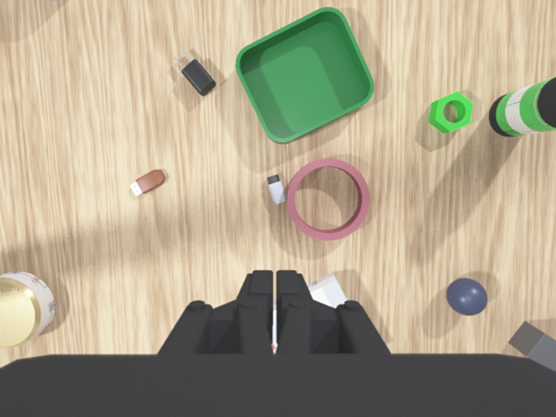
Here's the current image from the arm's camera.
Depth of the plug located at (276, 189) from the viewer?
422 mm
How much distance lies between the charger located at (198, 76) and the nut located at (461, 110), point to point?
297 mm
Camera-to-tray located at (305, 75) range?
417 mm
How much distance separates the camera from the nut located at (461, 110)?
410 mm
Camera-to-ball located at (466, 296) range?
402 mm
I'd like the distance from the camera to the bottle located at (525, 110).
357 mm
